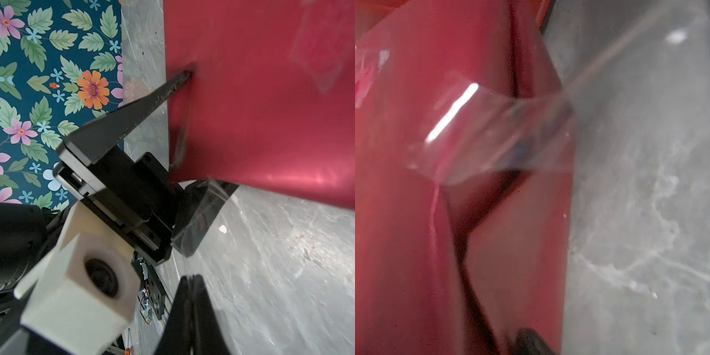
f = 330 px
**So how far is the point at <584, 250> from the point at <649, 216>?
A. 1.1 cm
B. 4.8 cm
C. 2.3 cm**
C. 2.3 cm

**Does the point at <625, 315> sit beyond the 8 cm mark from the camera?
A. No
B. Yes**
B. Yes

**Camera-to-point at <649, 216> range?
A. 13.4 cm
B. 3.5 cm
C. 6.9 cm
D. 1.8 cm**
A. 13.4 cm

